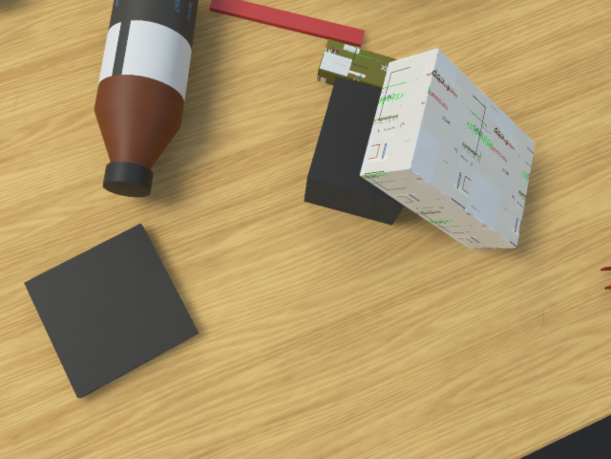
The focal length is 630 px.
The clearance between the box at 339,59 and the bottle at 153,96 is 9 cm.
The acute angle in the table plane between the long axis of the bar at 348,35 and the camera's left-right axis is 14 degrees.
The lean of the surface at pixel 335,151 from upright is 90 degrees.
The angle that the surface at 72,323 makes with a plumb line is 90 degrees.
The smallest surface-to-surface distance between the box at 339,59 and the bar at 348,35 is 1 cm.
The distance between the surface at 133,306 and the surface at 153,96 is 13 cm.
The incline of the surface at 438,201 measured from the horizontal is 90 degrees.
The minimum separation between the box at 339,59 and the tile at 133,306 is 16 cm.
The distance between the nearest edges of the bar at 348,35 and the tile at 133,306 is 17 cm.
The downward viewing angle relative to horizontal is 74 degrees.
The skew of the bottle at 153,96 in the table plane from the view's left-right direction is 86 degrees.
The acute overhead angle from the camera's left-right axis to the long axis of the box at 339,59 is 17 degrees.
